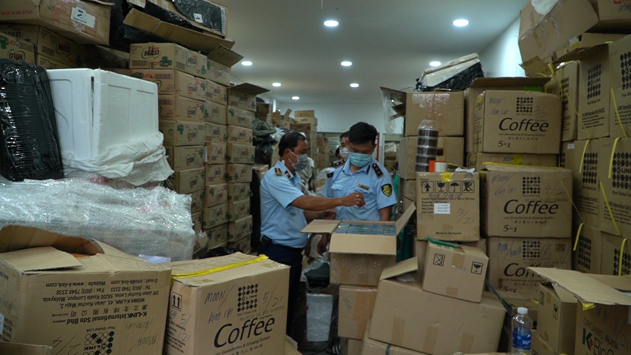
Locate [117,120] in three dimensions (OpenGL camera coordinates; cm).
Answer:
(-88, 25, -199)

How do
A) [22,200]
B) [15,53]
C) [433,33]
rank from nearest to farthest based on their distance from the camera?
[22,200] → [15,53] → [433,33]

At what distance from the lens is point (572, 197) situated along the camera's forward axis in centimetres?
208

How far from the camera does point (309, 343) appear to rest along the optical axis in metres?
2.52

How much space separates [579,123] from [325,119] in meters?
10.2

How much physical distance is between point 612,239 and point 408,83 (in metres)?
7.31

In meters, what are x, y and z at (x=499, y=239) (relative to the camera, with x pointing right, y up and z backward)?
(0.85, -0.29, -2.08)

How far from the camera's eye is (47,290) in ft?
3.63

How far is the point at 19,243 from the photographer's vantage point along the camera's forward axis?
130 centimetres

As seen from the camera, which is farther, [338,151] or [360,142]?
[338,151]

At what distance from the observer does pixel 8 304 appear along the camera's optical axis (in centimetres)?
112

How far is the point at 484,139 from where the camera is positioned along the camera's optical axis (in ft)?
7.34

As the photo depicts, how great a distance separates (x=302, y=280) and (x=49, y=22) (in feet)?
6.39

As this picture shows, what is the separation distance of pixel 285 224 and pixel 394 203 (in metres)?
0.72

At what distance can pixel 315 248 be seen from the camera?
11.3 feet

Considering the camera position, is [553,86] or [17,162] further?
[553,86]

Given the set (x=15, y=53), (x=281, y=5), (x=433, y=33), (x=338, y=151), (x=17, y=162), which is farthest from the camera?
(x=338, y=151)

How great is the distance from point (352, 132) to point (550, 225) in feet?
3.92

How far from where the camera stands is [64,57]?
94.9 inches

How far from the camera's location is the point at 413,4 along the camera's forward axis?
4207 millimetres

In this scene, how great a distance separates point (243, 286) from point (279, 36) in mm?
4645

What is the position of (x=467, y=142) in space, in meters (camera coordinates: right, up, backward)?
(0.86, 0.20, -2.53)

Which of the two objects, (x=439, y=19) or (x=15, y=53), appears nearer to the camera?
(x=15, y=53)
